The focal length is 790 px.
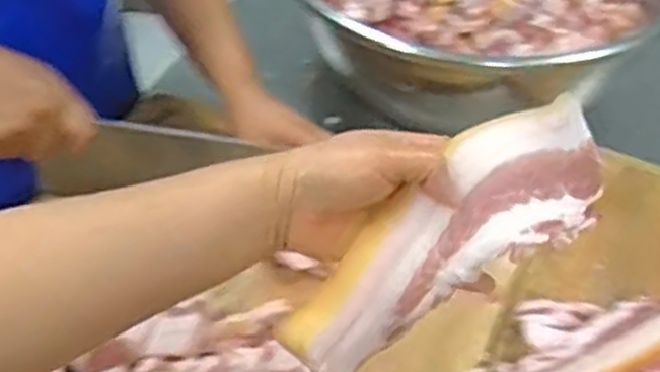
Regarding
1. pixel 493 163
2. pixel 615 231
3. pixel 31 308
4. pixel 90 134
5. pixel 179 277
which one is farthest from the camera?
pixel 615 231

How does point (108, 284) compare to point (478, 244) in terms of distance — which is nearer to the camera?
point (108, 284)

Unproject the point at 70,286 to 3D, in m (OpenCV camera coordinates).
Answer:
(-0.111, 0.043, 0.336)

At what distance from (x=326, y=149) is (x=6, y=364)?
0.587 ft

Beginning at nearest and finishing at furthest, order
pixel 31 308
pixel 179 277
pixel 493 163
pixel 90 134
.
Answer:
pixel 31 308, pixel 179 277, pixel 493 163, pixel 90 134

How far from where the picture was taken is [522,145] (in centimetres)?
41.6

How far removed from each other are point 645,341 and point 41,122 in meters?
0.50

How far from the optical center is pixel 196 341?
633mm

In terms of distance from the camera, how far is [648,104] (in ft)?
2.95

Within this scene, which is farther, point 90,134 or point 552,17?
point 552,17

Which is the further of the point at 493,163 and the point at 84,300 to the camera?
the point at 493,163

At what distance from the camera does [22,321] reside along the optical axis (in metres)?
0.33

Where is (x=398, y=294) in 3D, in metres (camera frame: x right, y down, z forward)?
(0.036, 0.056, 0.405)

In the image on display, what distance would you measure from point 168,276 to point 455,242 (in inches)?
5.73

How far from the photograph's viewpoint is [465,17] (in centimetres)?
82.7

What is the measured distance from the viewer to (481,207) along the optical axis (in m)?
0.40

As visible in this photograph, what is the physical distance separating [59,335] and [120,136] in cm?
33.4

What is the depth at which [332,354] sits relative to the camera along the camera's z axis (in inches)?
15.71

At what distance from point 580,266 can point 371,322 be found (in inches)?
14.48

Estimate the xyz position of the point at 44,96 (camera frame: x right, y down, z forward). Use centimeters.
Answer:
(-22.2, -6.9, 61.2)

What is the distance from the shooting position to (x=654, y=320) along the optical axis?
60.9cm

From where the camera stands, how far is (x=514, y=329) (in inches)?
26.24

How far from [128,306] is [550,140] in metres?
0.24
